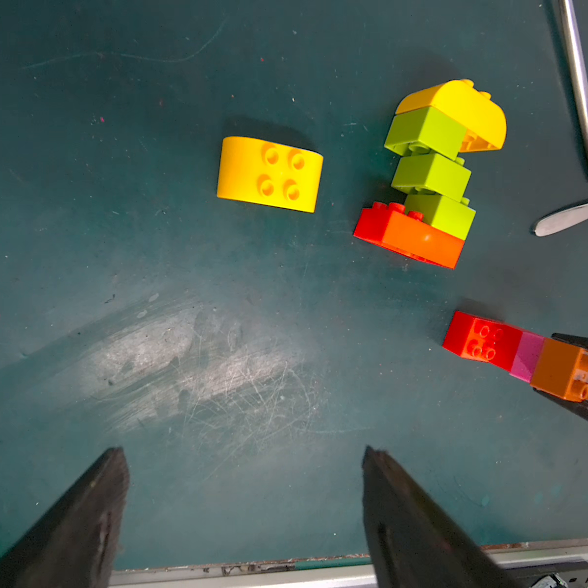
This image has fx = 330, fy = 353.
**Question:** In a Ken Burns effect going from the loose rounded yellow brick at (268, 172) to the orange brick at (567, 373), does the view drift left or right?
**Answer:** right

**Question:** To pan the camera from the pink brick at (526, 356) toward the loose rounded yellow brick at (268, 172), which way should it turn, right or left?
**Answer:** left

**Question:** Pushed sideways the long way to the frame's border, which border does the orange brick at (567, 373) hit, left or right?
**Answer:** left

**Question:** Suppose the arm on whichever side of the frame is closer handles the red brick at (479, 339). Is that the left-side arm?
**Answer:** no

